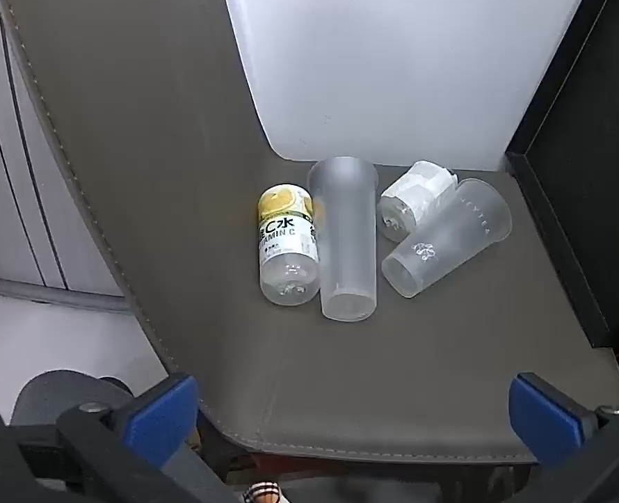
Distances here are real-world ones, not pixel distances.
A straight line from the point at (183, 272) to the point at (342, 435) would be 7.5 in long.
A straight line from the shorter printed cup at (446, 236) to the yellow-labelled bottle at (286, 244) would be 6.7 in long.
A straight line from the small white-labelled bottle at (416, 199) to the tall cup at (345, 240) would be 4.1 in long.
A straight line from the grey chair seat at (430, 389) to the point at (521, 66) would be 17.0 in long.
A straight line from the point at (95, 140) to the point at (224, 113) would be 9.7 in long.
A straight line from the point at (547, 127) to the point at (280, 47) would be 14.7 in long.
